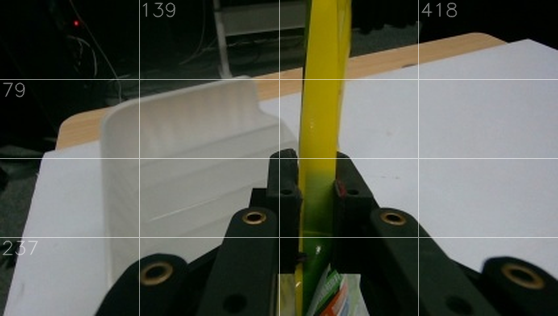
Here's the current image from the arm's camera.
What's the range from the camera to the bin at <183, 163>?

Relative to the camera, the bin at <183, 163> sits at a depth of 261 mm.

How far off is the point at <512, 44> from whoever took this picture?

The depth at the point at <512, 44> is 512 mm.

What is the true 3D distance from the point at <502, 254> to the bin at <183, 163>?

The vector from the point at <502, 254> to the bin at <183, 163> has a length of 279 mm.

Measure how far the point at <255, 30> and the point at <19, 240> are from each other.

The distance separating the point at <255, 30> and the point at <19, 240> is roughly 1306 mm.

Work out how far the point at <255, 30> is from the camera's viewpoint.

The point at <255, 30> lies at roughly 1475 mm from the camera.

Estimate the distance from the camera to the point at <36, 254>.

Measured from the camera, the point at <36, 254> is 230 mm away.

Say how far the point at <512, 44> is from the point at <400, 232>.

As the crow flies, the point at <512, 44> to the point at <400, 232> is 636 mm.

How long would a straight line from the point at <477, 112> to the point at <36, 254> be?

The real-world distance between the point at <477, 112> and the point at <36, 254> is approximately 492 mm.

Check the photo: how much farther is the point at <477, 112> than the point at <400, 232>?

The point at <477, 112> is farther from the camera than the point at <400, 232> by 298 mm.

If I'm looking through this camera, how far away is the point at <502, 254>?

The point at <502, 254> has a depth from the camera of 228 mm.

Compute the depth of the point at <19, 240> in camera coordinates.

The depth at the point at <19, 240> is 932 mm.

